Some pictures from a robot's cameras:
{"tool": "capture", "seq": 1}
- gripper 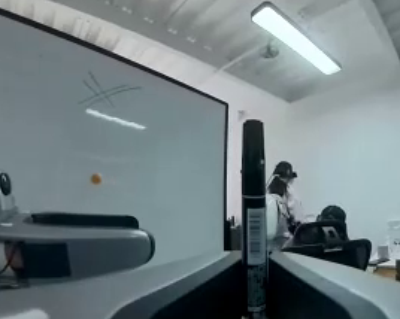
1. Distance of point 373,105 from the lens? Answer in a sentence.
From the viewpoint of this photo, point 373,105 is 2.05 m away.
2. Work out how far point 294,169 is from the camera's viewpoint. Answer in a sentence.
In camera coordinates, point 294,169 has a depth of 2.95 m.
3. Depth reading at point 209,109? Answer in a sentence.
The camera depth at point 209,109 is 0.98 m.
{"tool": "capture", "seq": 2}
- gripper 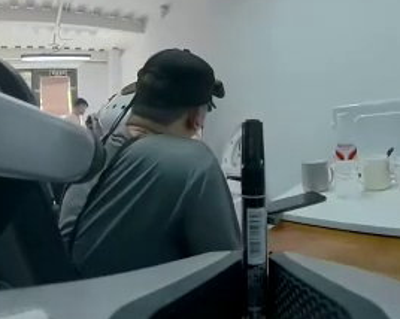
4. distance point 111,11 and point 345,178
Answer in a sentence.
A straight line from point 111,11 to point 345,178 would be 3.79 m long.
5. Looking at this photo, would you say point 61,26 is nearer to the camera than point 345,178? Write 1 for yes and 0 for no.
0
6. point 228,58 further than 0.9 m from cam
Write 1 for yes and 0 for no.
1
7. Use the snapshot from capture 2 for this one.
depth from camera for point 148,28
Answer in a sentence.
By my estimate, point 148,28 is 3.32 m from the camera.
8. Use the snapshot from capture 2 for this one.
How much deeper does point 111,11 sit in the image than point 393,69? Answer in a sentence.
The additional distance from the camera to point 111,11, beyond point 393,69, is 2.05 m.
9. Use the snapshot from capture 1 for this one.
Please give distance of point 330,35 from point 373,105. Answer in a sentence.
Between point 330,35 and point 373,105, the distance is 0.98 m.
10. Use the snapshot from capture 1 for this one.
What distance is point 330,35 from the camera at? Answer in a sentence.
Seen from the camera, point 330,35 lies at a depth of 1.83 m.
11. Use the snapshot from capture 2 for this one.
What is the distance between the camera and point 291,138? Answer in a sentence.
From where the picture was taken, point 291,138 is about 1.63 m away.
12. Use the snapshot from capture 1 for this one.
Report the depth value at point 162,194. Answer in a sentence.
The depth of point 162,194 is 0.78 m.
